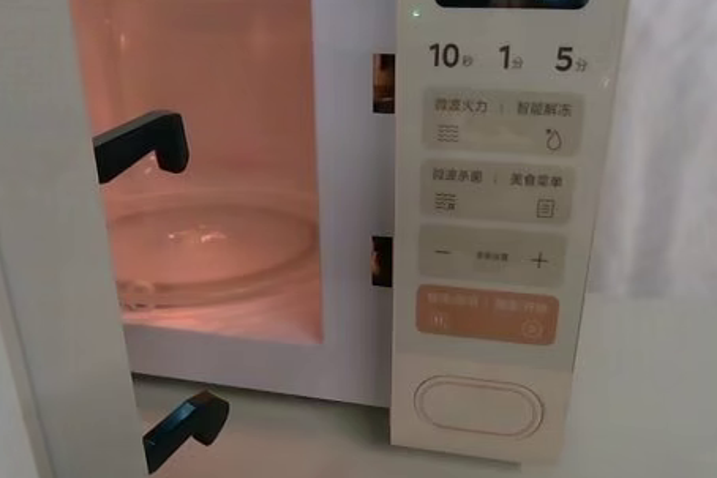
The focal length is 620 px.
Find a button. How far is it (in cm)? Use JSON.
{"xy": [463, 404], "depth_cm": 27.7}
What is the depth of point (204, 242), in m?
0.438
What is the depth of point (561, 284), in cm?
24.5
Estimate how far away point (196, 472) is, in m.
0.295
